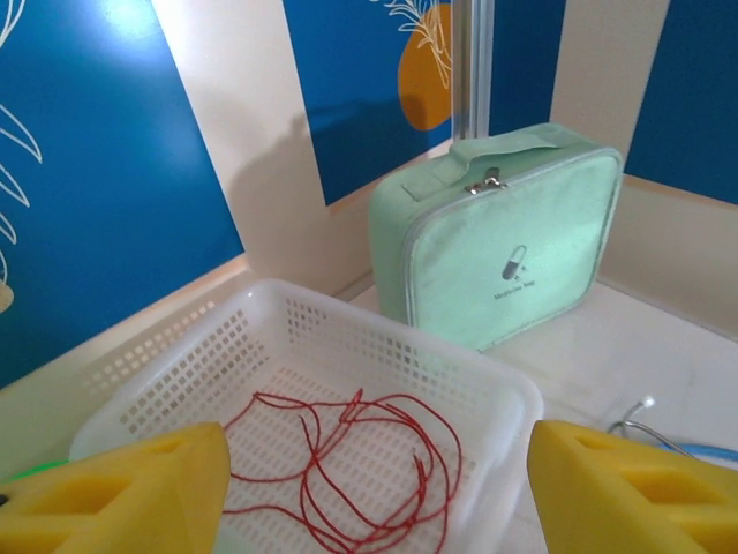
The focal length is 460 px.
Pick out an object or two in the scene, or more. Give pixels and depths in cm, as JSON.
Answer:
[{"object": "mint case", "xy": [507, 242], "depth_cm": 44.0}, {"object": "white basket", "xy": [381, 326], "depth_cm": 45.4}]

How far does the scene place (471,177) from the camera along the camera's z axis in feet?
1.320

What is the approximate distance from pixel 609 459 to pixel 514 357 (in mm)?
485

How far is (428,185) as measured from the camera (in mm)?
412

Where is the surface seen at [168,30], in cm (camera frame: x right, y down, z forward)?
(-17.4, -21.2, 38.9)

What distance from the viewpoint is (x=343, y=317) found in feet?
1.576

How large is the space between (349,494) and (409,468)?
2.46 inches

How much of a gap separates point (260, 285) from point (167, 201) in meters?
0.135

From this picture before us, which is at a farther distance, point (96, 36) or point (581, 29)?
point (581, 29)

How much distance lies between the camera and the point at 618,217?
61.0 cm

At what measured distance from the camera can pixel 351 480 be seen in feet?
1.436

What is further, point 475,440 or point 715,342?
point 715,342

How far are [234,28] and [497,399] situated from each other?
0.420 metres

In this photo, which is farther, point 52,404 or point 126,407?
point 52,404

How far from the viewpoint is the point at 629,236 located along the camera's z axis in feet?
2.006

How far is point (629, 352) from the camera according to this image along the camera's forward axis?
0.519m

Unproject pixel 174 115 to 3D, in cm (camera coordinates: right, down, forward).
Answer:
(-18.3, -15.0, 42.2)

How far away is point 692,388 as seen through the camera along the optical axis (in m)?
0.475
